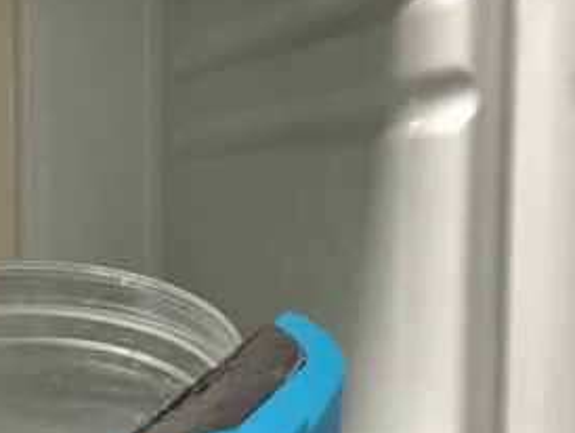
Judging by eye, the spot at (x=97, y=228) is 52.6 cm from the camera.
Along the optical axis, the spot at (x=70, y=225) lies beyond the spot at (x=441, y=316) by 20.2 cm.
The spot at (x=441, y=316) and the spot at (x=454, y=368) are 1.8 cm apart.
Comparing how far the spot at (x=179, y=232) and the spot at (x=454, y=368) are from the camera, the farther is the spot at (x=179, y=232).
